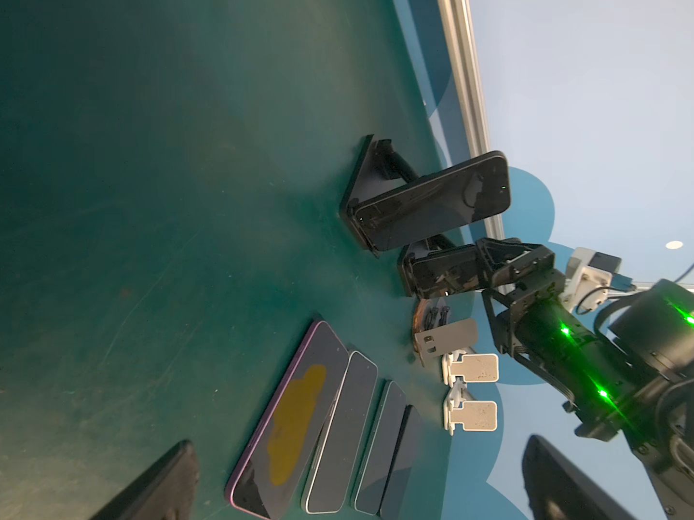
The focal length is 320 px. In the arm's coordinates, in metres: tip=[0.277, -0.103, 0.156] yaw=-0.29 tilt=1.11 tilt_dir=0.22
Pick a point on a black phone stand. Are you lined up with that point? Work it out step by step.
Black phone stand: at (368, 182)
Going straight down, the gripper lands at: (121, 358)
Offset right in the picture ≈ 0.231 m
Offset up in the picture ≈ 0.120 m
Picture right, in the arm's axes = (cos(yaw), sin(yaw)) = (cos(-0.29), sin(-0.29)) = (0.958, -0.286)
Picture up, in the arm's axes = (-sin(yaw), cos(yaw)) = (0.286, 0.958)
Move = offset right × picture right + offset up × picture up = 0.231 × (0.958, -0.286) + 0.120 × (0.286, 0.958) = (0.256, 0.049) m
New position = tip + move = (0.277, -0.103) + (0.256, 0.049) = (0.533, -0.054) m
Length of the move = √(0.256² + 0.049²) = 0.261 m
Lined up (within 0.02 m)? 0.261 ≥ 0.02, so no
